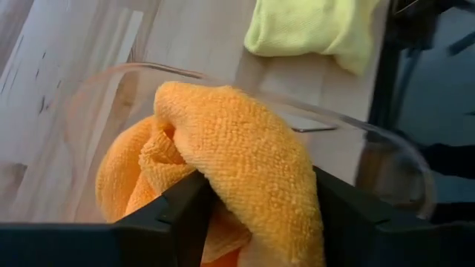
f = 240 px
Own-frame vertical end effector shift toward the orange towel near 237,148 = up
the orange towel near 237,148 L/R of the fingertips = left
